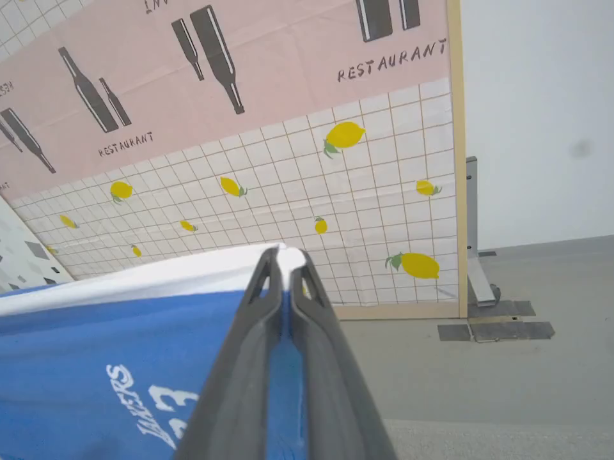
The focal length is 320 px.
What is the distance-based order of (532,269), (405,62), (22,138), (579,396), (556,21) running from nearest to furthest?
(405,62) < (556,21) < (579,396) < (22,138) < (532,269)

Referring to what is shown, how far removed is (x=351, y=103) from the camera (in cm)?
57.5

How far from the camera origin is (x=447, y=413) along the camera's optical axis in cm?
68.3

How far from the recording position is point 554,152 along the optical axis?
2.413 feet

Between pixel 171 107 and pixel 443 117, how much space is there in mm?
520

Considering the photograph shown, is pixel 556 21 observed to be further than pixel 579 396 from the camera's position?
No

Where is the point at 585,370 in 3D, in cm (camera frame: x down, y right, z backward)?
(29.1, 57.3, -68.5)

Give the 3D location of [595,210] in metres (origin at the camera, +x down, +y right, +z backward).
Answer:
(-0.047, 0.686, -0.801)

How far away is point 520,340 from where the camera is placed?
2.533ft

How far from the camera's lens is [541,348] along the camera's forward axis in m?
0.745

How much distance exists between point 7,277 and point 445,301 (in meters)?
1.612

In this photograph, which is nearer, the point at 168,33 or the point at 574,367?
the point at 168,33

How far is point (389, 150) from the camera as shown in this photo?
0.614m

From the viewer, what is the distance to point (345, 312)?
3.005 ft

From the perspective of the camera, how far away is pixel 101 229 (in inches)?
34.92

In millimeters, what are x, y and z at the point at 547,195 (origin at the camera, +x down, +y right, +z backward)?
(-82, 572, -799)

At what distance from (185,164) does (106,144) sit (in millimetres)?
203

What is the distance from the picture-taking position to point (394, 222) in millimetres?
704

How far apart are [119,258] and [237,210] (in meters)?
0.492

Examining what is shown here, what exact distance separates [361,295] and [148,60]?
730 mm

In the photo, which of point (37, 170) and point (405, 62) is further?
point (37, 170)

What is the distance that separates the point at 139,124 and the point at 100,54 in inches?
5.83

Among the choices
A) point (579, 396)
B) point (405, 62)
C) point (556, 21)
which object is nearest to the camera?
point (405, 62)
